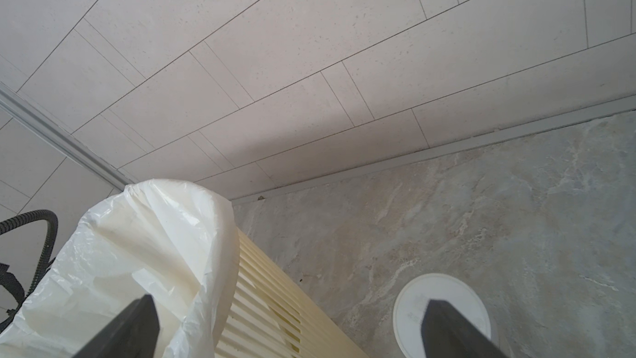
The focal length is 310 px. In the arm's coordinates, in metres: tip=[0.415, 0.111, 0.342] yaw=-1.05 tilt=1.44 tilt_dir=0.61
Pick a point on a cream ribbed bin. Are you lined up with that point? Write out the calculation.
Cream ribbed bin: pixel (280, 345)
Spot straight below the gripper: below the picture
Error right in the picture ≈ -0.080 m
Error up in the picture ≈ 0.045 m
Picture right, in the arm's axes = (cos(yaw), sin(yaw)) = (cos(-1.05), sin(-1.05)) = (0.498, -0.867)
Picture up, in the arm's axes = (-sin(yaw), cos(yaw)) = (0.867, 0.498)
Move = error right * picture right + error up * picture up = -0.080 * (0.498, -0.867) + 0.045 * (0.867, 0.498) = (-0.001, 0.092) m
New position = tip + move = (0.415, 0.111) + (-0.001, 0.092) = (0.414, 0.203) m
Distance to move = sqrt((-0.001)^2 + 0.092^2) = 0.092 m
Lined up (within 0.02 m)? 0.092 >= 0.02, so no
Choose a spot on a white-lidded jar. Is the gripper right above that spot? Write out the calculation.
White-lidded jar: pixel (412, 314)
Spot straight below the gripper: below the picture
Error right in the picture ≈ -0.003 m
Error up in the picture ≈ 0.065 m
Picture right, in the arm's axes = (cos(yaw), sin(yaw)) = (cos(-1.05), sin(-1.05)) = (0.498, -0.867)
Picture up, in the arm's axes = (-sin(yaw), cos(yaw)) = (0.867, 0.498)
Move = error right * picture right + error up * picture up = -0.003 * (0.498, -0.867) + 0.065 * (0.867, 0.498) = (0.055, 0.035) m
New position = tip + move = (0.415, 0.111) + (0.055, 0.035) = (0.470, 0.146) m
Distance to move = sqrt(0.055^2 + 0.035^2) = 0.065 m
Lined up (within 0.02 m)? 0.065 >= 0.02, so no
